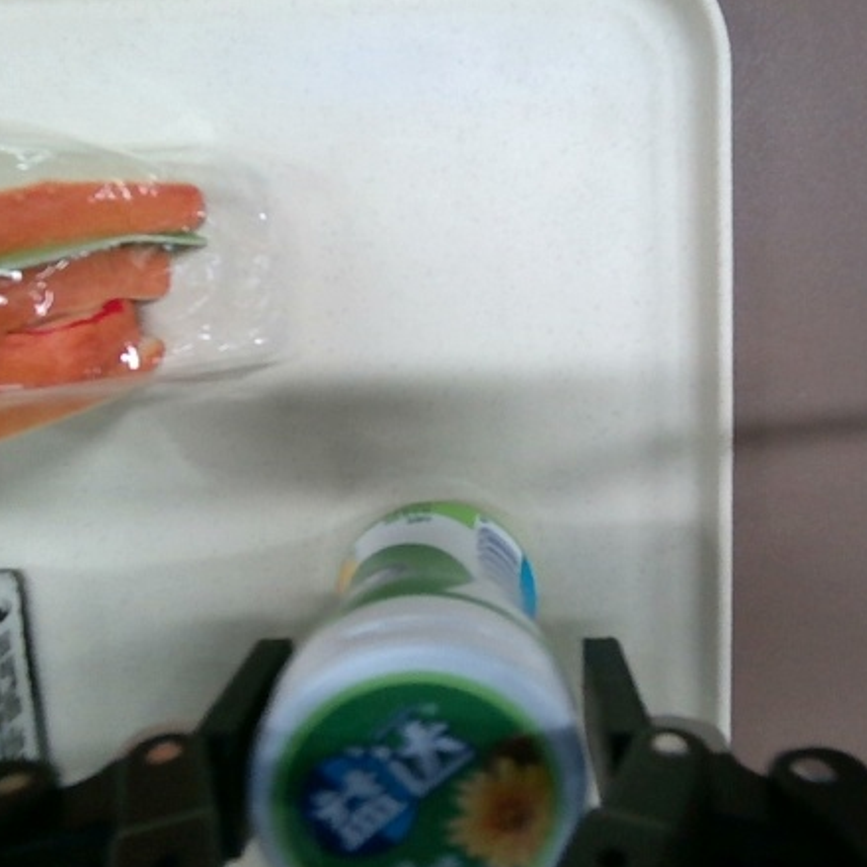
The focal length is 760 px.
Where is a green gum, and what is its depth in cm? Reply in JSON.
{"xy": [423, 719], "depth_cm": 11.6}
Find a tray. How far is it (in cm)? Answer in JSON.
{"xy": [502, 186], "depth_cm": 18.6}
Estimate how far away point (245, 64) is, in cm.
18.1
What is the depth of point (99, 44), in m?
0.18
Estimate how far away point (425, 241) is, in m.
0.19
